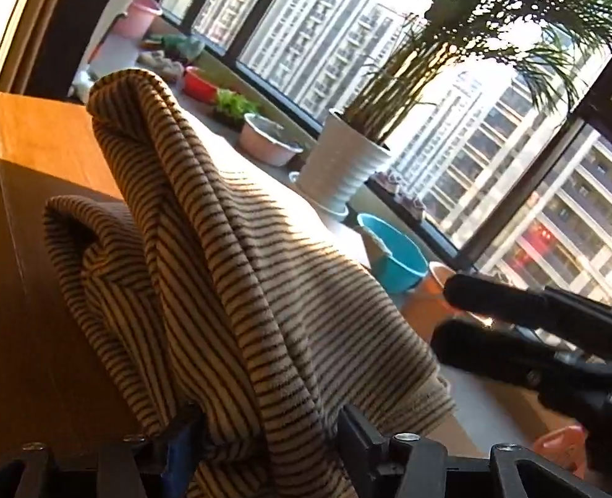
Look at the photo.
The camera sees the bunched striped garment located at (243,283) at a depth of 134 mm.
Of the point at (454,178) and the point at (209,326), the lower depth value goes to the point at (209,326).
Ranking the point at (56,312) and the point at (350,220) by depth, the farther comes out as the point at (350,220).
